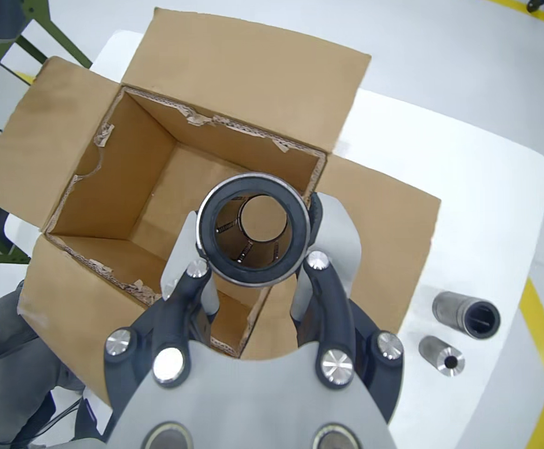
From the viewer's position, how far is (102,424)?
23.28 inches

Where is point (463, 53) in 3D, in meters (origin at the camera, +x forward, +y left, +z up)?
(1.012, -0.976, 0.864)

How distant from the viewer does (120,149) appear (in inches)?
12.47

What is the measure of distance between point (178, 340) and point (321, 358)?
0.04m

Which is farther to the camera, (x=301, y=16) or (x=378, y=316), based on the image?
(x=301, y=16)

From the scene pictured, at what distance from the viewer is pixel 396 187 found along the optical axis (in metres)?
0.22

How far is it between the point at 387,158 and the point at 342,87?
0.660 ft

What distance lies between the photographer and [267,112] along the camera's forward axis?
242mm

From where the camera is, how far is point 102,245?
0.32 meters

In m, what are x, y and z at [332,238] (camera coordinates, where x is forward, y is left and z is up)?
(0.088, -0.023, -0.005)

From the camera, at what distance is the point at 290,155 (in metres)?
0.27

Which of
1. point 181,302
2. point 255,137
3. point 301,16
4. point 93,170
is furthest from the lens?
point 301,16

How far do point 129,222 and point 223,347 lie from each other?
1.009 ft

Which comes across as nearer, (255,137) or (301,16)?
(255,137)

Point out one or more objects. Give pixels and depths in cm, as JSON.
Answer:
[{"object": "smaller cylinder", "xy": [441, 357], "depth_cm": 29.2}, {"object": "larger cylinder", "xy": [466, 313], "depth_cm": 27.6}]

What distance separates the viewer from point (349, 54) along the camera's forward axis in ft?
0.76

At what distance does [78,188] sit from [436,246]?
0.54 meters

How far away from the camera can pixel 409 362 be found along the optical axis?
0.34 m
